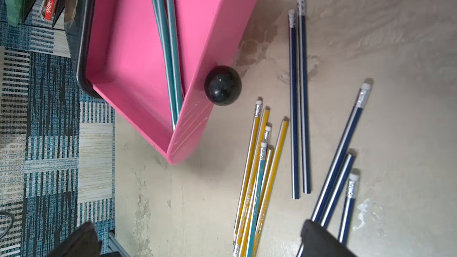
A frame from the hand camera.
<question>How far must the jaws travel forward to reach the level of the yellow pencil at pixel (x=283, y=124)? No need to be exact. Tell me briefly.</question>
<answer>Still 0.15 meters.</answer>
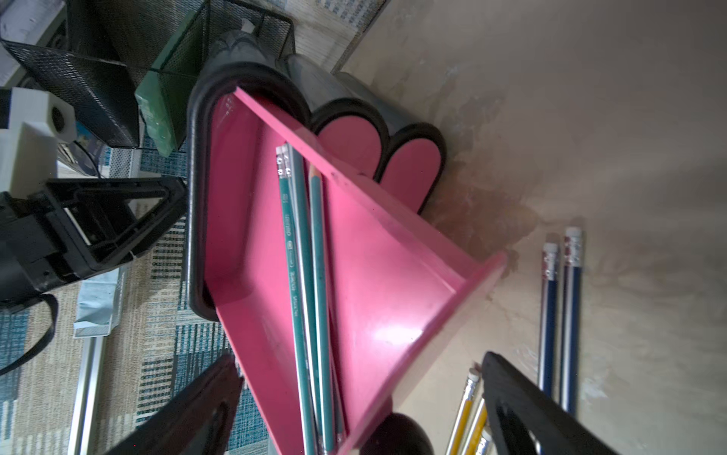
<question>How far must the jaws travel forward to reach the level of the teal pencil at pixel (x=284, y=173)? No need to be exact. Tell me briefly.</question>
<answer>Still 0.08 meters.</answer>
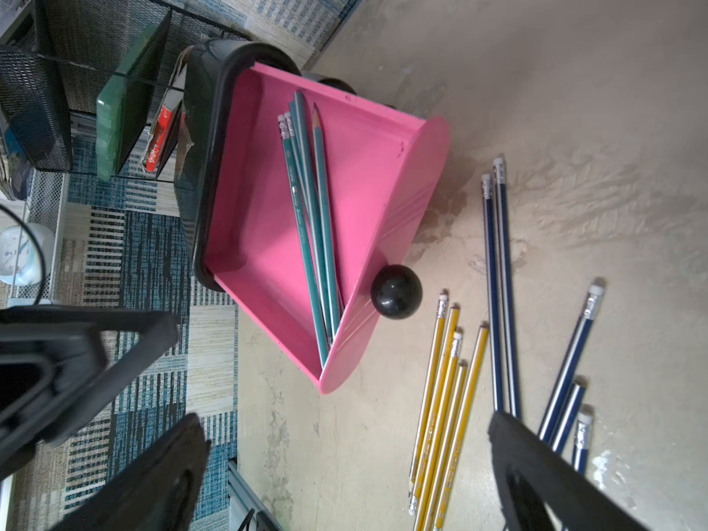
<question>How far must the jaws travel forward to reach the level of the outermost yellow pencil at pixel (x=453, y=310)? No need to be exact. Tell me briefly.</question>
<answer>Still 0.15 meters.</answer>
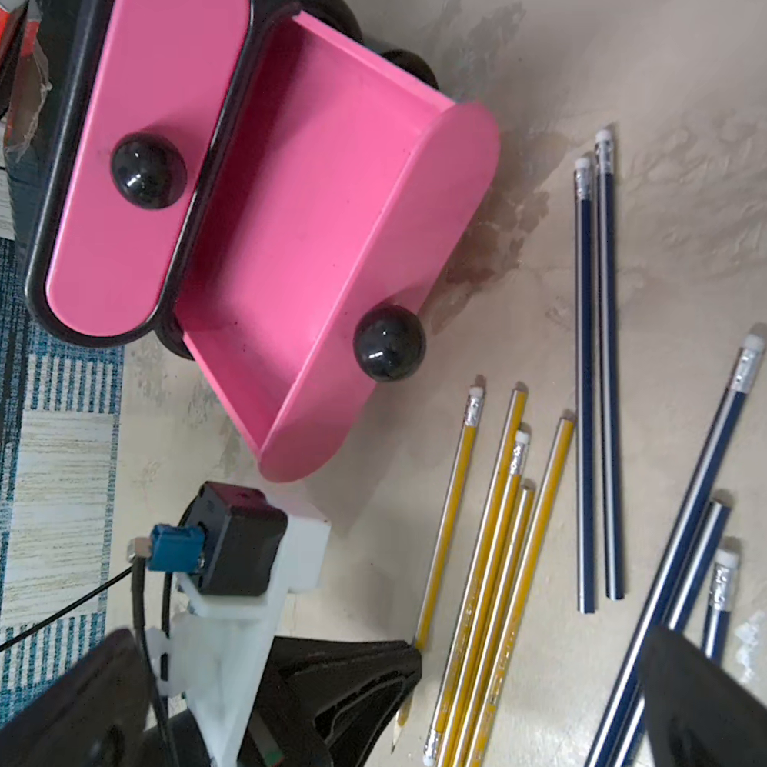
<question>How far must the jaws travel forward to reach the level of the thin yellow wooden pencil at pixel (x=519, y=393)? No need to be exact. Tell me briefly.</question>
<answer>Still 0.16 meters.</answer>
